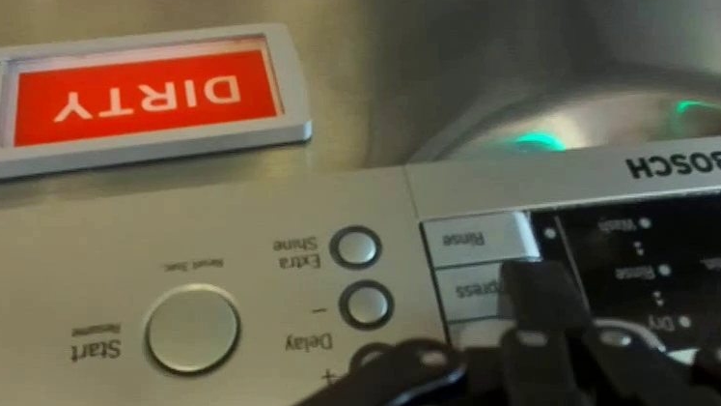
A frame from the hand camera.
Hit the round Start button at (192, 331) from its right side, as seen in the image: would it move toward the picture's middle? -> No.
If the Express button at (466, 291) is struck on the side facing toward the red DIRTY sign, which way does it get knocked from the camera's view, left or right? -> Right.
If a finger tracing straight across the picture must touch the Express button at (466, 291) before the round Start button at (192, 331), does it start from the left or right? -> Right.
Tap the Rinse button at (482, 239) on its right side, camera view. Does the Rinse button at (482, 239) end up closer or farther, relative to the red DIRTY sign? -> Closer.
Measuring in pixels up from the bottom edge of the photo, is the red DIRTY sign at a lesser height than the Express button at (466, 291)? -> No.
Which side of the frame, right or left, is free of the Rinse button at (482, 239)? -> Left.
